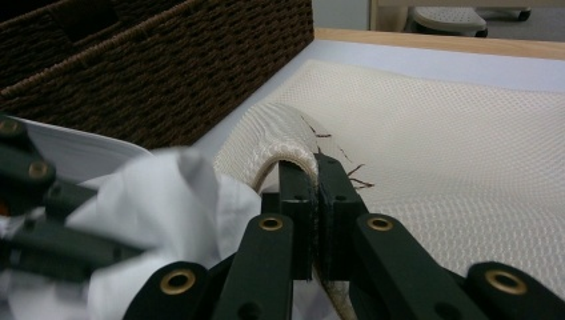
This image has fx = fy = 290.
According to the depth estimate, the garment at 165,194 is 9 centimeters from the camera.
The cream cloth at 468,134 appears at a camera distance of 24 centimeters.
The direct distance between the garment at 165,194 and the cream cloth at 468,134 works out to 25 centimeters.
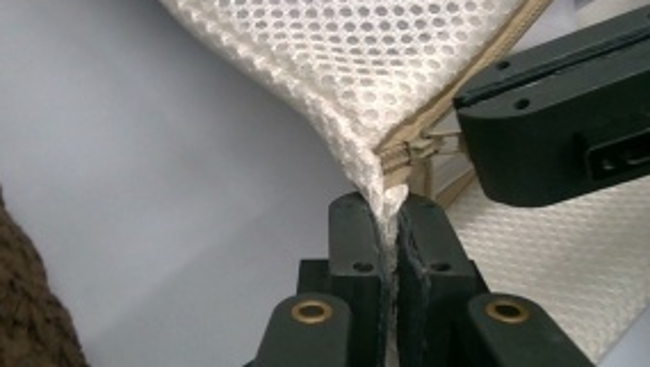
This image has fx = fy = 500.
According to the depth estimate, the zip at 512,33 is 10 centimeters from the camera.
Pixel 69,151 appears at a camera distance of 16 centimeters.
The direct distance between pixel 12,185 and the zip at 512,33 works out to 15 centimeters.
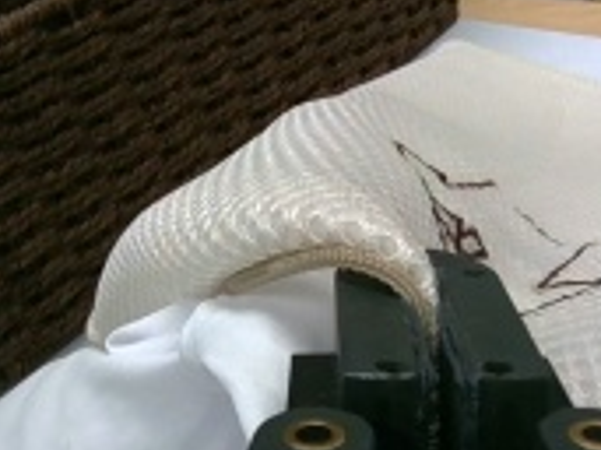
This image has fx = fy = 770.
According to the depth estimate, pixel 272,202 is 13 centimeters from the camera.
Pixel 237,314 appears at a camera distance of 12 centimeters.
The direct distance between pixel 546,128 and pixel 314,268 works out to 23 centimeters.
